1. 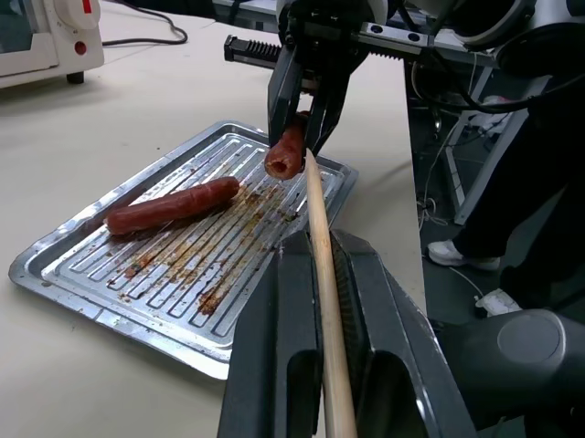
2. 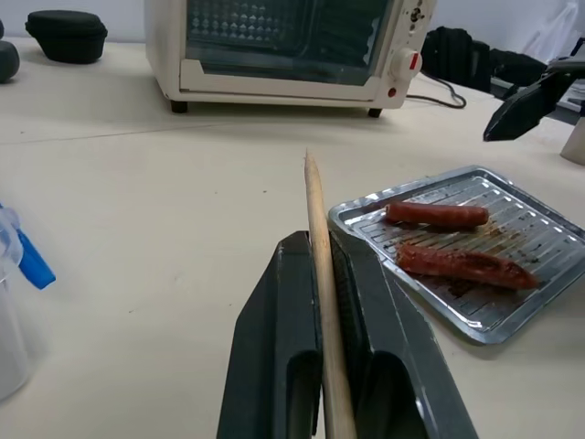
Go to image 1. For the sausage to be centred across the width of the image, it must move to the right.
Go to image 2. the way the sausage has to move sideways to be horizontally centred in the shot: left.
